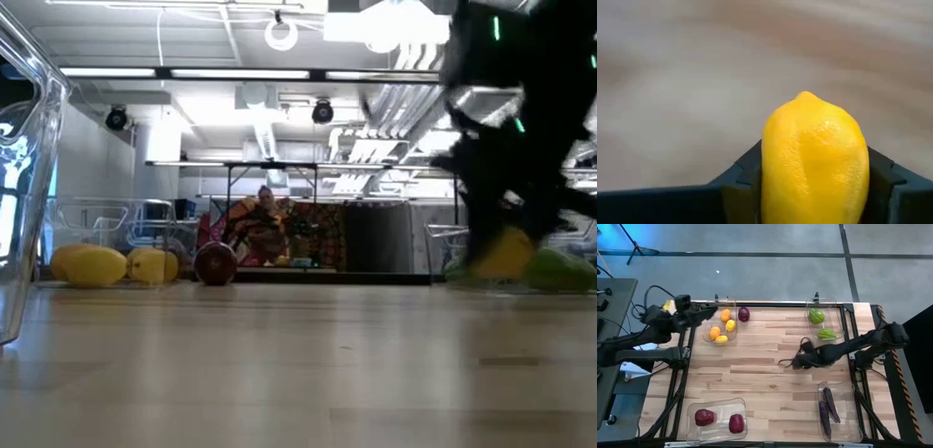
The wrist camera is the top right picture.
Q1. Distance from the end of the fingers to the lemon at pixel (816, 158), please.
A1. about 3.9 centimeters

